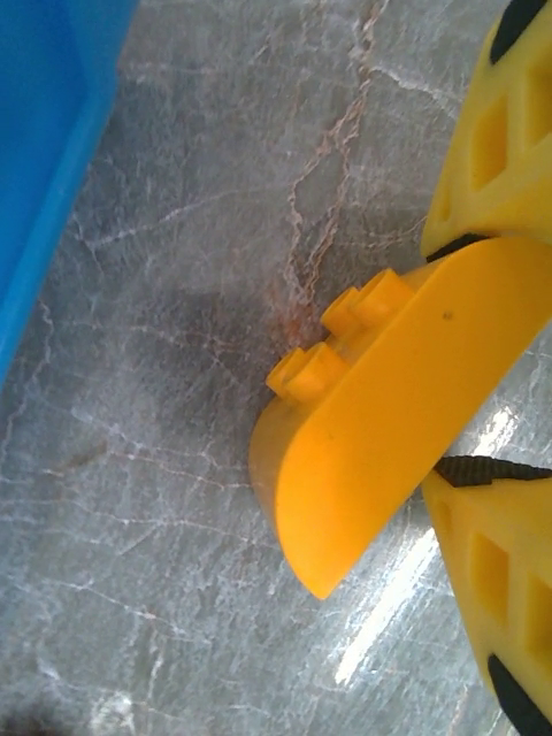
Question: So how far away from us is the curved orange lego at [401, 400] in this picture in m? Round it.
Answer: 0.06

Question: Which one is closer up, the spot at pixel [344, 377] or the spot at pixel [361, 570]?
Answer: spot at pixel [344, 377]

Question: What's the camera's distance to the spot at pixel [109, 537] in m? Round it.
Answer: 0.09

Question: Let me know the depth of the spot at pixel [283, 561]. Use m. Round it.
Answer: 0.09

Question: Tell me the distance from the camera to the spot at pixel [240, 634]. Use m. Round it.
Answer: 0.09

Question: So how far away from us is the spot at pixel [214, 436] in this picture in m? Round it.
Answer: 0.09

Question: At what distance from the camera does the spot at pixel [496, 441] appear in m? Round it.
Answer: 0.10

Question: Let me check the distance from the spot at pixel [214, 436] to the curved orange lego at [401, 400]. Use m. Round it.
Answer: 0.04

